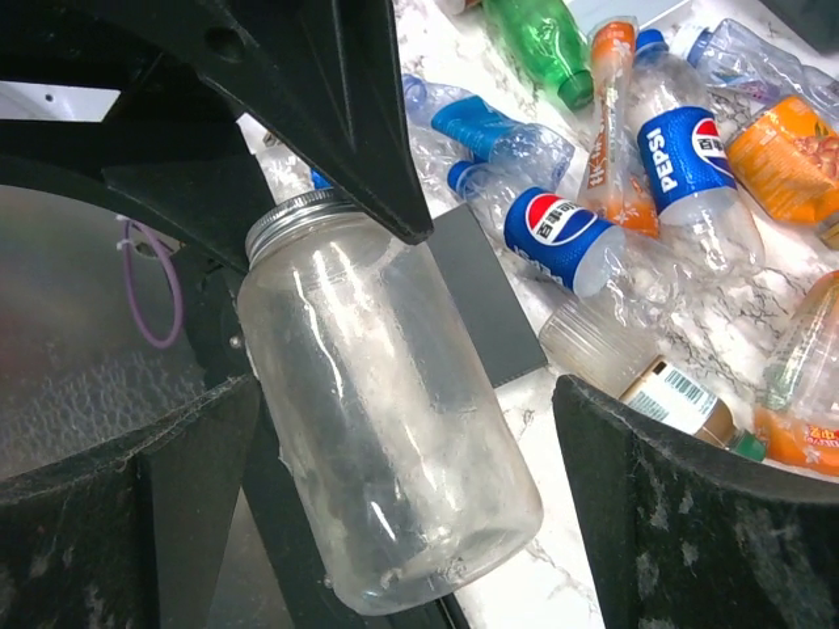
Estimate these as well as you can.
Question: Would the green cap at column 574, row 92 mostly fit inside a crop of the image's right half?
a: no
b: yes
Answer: b

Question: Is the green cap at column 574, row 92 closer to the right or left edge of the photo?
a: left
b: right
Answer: b

